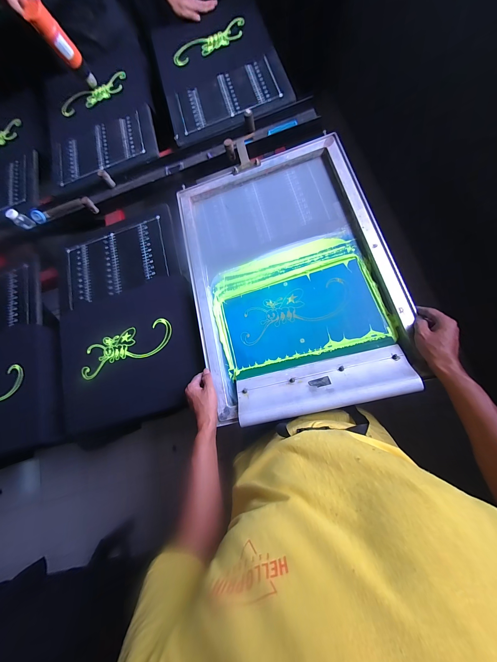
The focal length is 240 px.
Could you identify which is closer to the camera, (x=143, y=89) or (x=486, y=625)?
(x=486, y=625)

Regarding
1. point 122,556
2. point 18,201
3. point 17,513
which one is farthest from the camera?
point 17,513

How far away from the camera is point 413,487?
241 millimetres

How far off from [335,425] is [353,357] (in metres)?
0.15

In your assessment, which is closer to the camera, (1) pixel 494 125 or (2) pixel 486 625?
(2) pixel 486 625

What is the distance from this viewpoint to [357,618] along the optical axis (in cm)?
15.5

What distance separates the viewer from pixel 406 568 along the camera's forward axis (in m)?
0.18

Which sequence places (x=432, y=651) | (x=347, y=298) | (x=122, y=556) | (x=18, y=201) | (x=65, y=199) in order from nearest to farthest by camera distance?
1. (x=432, y=651)
2. (x=347, y=298)
3. (x=65, y=199)
4. (x=18, y=201)
5. (x=122, y=556)

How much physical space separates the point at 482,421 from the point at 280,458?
12.62 inches

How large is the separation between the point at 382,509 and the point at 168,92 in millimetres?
1198

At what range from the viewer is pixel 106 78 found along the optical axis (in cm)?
90.1

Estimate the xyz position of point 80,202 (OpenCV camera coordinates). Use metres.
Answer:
(-0.513, -0.393, 0.730)

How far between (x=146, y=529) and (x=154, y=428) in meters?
0.53

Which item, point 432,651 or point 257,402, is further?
point 257,402

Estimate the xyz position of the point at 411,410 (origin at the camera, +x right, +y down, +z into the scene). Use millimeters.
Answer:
(370, 181, 541)

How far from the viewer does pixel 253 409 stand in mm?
489

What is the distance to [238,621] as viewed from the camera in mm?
174

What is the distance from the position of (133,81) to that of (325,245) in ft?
3.27

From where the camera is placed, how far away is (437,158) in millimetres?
1039

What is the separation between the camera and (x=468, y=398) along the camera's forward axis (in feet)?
1.26

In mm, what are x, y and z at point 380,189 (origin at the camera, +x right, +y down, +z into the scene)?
(778, -837, 1412)

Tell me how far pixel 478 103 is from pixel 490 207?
0.37 m

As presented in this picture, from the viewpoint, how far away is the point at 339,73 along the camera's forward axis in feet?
4.10
